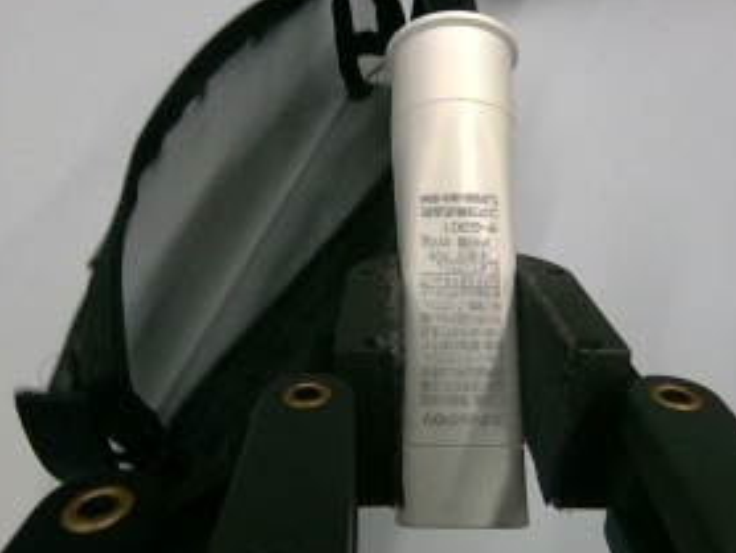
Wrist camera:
<question>How much is the width of the white tube located at x=459, y=265?
a. 0.043 meters
b. 0.021 meters</question>
<answer>b.</answer>
<question>Along the viewing direction, how far away is the white tube located at x=459, y=265?
a. 0.104 meters
b. 0.153 meters</question>
<answer>a.</answer>
